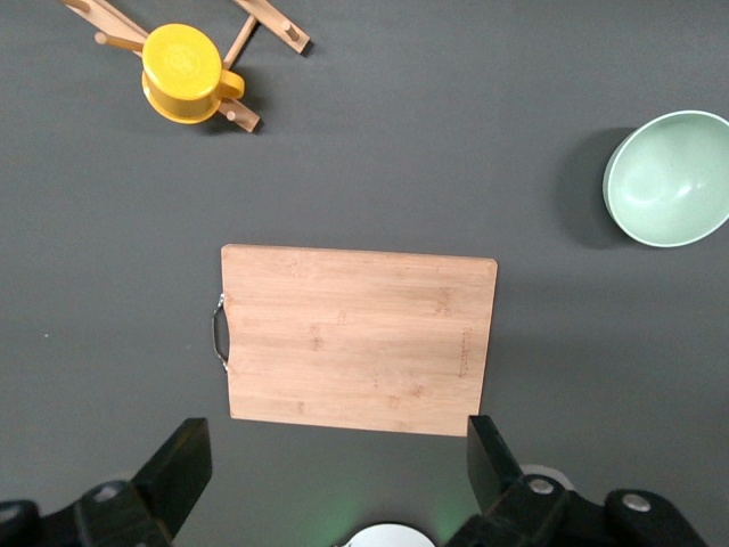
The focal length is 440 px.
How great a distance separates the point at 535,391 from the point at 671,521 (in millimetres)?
510

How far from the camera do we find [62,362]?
0.603 metres

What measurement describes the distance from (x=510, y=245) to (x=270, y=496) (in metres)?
0.486

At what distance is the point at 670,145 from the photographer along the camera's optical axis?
0.467 metres

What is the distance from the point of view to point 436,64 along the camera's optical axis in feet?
1.558

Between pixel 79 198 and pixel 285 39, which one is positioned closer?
pixel 285 39

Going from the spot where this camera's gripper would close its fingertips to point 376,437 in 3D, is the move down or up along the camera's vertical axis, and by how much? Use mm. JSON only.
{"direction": "down", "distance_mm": 154}

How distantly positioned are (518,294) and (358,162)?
0.249m

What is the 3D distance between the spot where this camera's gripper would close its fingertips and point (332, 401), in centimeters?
42.7

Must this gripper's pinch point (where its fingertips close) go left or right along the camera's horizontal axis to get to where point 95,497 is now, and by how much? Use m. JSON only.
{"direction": "left", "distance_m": 0.054}

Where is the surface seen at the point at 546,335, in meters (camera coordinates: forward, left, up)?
(0.547, -0.222, -0.071)

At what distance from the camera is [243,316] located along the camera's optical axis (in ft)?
1.818

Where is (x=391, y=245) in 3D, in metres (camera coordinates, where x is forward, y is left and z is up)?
(0.530, -0.028, 0.039)

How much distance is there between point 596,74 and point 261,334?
1.591 feet

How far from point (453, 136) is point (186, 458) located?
1.464ft

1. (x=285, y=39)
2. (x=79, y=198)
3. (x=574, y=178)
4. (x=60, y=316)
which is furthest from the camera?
(x=60, y=316)

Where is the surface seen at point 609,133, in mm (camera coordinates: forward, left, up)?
(482, -266, 159)

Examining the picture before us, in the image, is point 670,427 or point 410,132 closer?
point 410,132

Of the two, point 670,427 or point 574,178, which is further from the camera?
point 670,427

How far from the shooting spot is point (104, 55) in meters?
0.494

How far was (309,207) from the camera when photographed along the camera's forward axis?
1.721 feet

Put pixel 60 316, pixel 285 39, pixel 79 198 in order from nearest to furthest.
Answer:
pixel 285 39
pixel 79 198
pixel 60 316

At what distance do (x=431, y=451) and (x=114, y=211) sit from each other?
51.5cm

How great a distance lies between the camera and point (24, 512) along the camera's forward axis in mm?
98

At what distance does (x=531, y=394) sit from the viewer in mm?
570

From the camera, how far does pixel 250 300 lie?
1.796 ft

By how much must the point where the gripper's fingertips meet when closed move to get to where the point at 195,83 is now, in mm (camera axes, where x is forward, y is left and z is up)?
(237, 148, 240)
